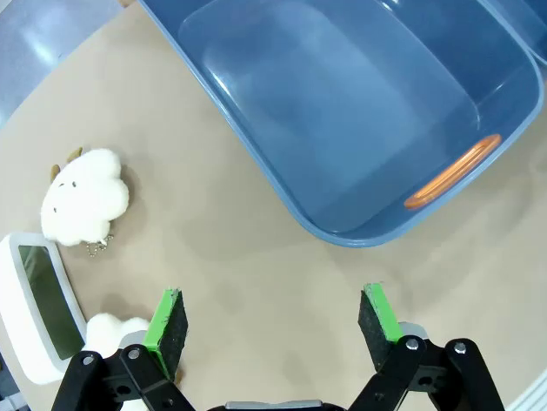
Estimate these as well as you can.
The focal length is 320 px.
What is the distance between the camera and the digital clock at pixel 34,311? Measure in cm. 19.6 centimeters
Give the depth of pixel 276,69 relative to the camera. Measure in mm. 265 millimeters
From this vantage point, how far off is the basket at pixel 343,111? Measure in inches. 10.0 inches
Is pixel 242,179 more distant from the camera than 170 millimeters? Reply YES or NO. YES
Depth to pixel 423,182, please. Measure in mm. 234 millimeters
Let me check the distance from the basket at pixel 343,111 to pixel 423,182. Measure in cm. 8.9 centimeters
